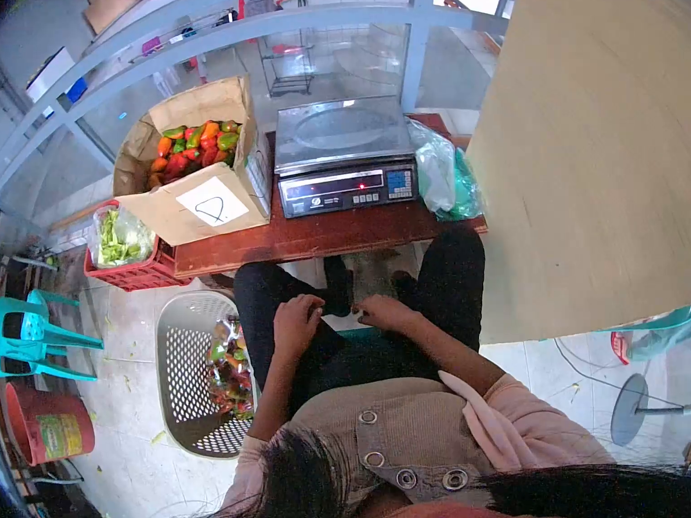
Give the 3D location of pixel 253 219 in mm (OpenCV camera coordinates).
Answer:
(-227, -97, 657)

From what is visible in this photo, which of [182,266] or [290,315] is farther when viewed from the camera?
[182,266]

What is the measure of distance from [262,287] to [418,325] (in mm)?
366

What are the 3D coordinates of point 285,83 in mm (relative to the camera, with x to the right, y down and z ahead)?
(-841, -2401, 3195)

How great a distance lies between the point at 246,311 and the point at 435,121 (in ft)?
2.58

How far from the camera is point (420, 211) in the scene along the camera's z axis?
0.69 metres

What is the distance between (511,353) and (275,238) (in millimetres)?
1027

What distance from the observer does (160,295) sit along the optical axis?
1.05 m

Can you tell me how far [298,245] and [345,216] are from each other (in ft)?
0.45

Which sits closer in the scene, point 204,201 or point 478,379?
point 478,379

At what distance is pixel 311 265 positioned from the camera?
3.501 ft

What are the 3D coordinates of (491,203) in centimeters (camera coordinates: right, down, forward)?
(37.7, -14.3, 63.7)

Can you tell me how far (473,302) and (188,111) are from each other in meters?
0.89

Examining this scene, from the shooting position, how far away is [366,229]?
27.23 inches

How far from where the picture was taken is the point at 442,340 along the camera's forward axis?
1.437 ft

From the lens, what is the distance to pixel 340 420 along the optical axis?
27.3 cm

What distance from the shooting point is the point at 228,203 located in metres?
0.57

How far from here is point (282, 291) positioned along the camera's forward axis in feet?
2.26

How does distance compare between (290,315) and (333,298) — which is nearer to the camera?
(290,315)

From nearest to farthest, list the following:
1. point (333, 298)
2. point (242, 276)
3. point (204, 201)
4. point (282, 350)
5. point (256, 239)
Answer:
point (282, 350) < point (204, 201) < point (242, 276) < point (256, 239) < point (333, 298)

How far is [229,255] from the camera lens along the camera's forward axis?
678mm

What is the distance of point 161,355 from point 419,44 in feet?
3.68

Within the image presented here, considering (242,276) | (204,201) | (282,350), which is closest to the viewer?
(282,350)
